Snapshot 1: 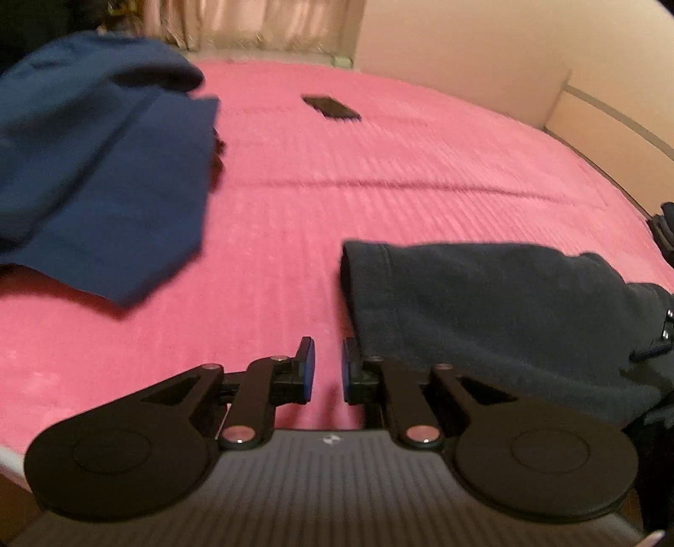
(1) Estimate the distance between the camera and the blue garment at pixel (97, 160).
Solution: About 7.2 in.
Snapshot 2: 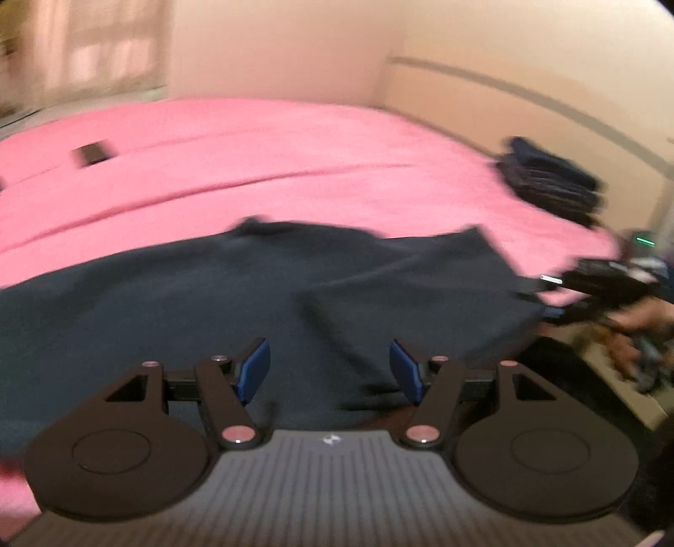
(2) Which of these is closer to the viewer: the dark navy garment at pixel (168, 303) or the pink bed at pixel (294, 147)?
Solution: The dark navy garment.
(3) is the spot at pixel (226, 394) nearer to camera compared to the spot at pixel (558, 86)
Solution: Yes.
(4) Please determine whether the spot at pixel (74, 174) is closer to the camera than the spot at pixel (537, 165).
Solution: Yes.
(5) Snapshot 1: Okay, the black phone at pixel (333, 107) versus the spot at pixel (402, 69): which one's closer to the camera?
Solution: The black phone at pixel (333, 107).
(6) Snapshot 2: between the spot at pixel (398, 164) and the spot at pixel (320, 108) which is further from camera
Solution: The spot at pixel (320, 108).
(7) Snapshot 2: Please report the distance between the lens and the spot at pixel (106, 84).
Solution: About 45.7 in.
